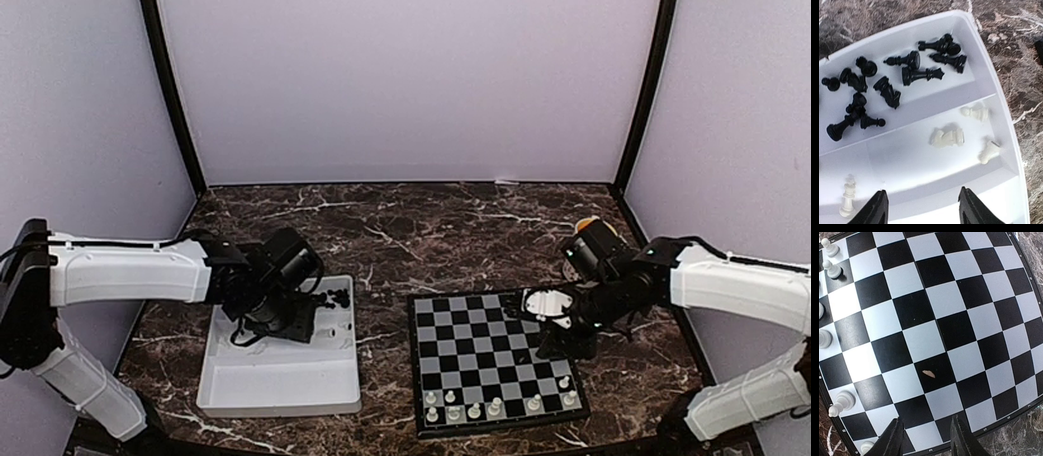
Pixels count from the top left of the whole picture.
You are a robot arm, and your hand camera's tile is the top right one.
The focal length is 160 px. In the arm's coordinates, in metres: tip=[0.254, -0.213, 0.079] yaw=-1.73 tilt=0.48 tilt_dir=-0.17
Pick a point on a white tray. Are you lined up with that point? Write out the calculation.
White tray: at (1008, 177)
Going straight down, the gripper lands at: (923, 169)
Error right in the picture: about 0.081 m
Error up in the picture: about -0.007 m
Picture right, in the arm's axes = (cos(yaw), sin(yaw)) = (cos(-1.73), sin(-1.73)) = (-0.159, -0.987)
Picture up, in the arm's axes = (-sin(yaw), cos(yaw)) = (0.987, -0.159)
Move = error right * picture right + error up * picture up = 0.081 * (-0.159, -0.987) + (-0.007) * (0.987, -0.159) = (-0.020, -0.079) m
Target = tip + move = (0.254, -0.213) + (-0.020, -0.079) = (0.234, -0.292) m
Distance to move = sqrt((-0.020)^2 + (-0.079)^2) = 0.081 m
Lined up (within 0.02 m)? 0.081 >= 0.02, so no
